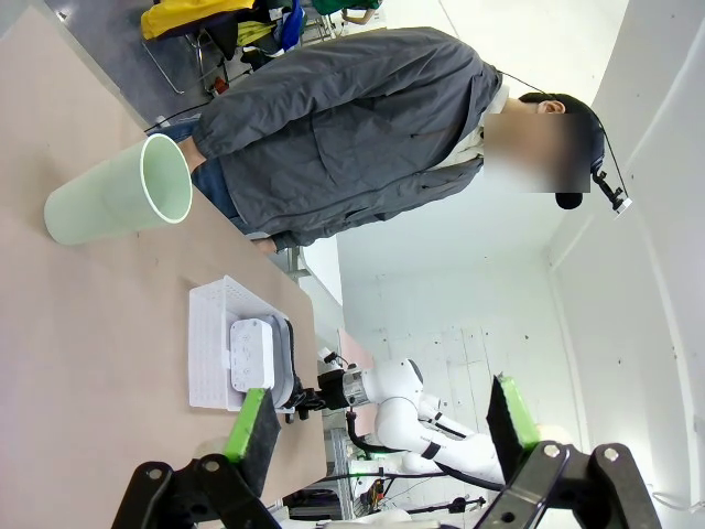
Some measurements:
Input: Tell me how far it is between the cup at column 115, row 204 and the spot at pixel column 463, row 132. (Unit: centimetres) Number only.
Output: 64.7
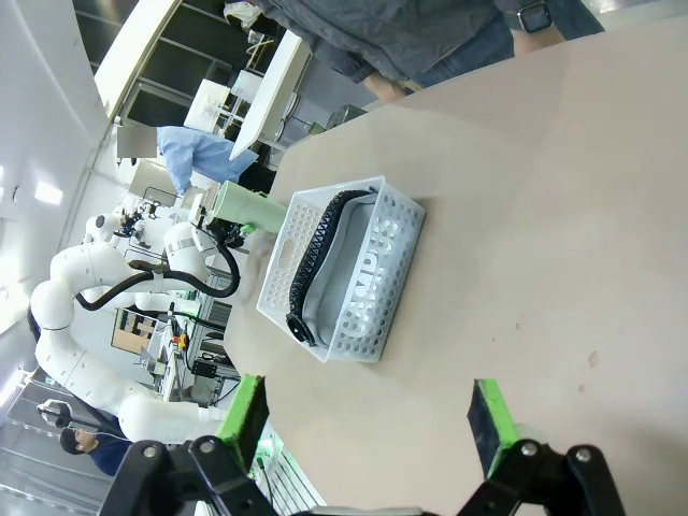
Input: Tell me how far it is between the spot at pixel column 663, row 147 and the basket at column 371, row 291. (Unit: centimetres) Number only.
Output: 31.3
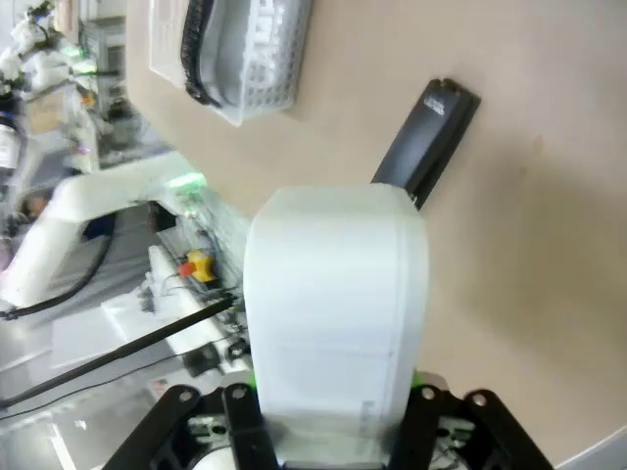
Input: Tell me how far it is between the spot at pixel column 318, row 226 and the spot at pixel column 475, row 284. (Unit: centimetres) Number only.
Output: 23.7
